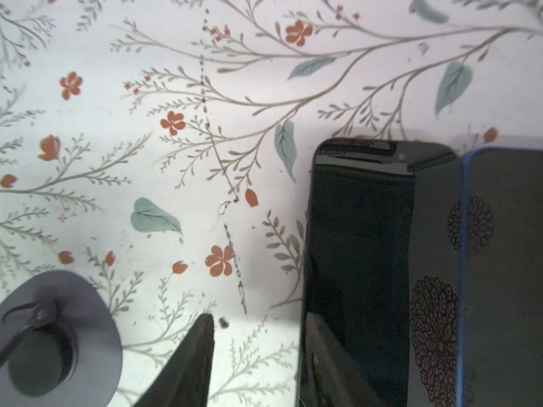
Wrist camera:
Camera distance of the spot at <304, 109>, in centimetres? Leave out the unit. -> 13.1
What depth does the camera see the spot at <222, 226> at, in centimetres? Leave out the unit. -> 12.7
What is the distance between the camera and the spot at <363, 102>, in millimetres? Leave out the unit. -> 130
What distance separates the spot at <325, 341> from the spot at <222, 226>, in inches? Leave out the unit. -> 2.9
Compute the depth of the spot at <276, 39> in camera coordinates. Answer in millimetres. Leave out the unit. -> 135
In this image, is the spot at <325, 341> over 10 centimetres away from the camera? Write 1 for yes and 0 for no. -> 0
